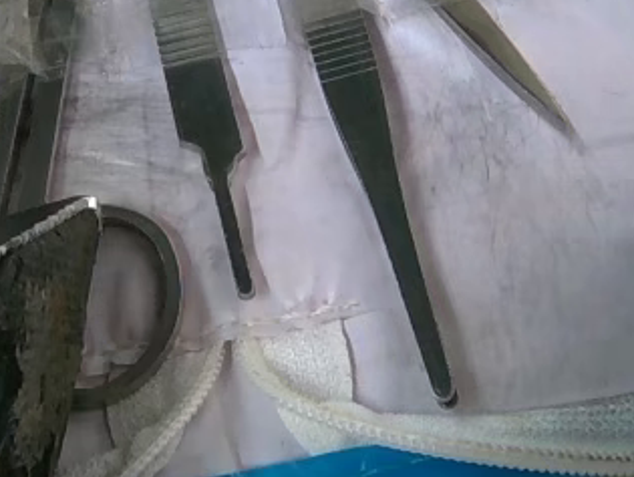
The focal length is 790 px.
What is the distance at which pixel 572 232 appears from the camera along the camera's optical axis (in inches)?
3.98

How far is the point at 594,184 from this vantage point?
0.104 metres

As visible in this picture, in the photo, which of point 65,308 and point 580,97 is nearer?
point 65,308

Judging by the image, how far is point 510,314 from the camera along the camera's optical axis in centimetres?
9.7

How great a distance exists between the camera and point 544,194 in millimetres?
104

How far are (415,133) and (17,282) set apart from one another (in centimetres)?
5.6

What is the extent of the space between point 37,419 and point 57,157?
40mm

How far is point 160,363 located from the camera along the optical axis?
0.094 metres

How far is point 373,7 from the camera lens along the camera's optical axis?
4.69 inches

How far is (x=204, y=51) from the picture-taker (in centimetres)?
11.6

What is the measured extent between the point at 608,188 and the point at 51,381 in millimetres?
73

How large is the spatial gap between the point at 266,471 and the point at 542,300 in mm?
38

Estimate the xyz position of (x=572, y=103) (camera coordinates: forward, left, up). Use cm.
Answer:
(11.0, -3.6, 1.9)

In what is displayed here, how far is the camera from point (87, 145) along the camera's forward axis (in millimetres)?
110

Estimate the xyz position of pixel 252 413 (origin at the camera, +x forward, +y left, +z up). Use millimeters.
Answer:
(91, 7, -20)

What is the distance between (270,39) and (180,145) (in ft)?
0.074

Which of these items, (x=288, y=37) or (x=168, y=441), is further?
(x=288, y=37)

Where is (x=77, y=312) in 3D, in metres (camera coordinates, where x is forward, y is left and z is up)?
(0.091, 0.028, -0.008)

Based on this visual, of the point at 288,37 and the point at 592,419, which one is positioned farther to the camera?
the point at 288,37

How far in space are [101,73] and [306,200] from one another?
3.8cm

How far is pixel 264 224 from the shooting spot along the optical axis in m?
0.103
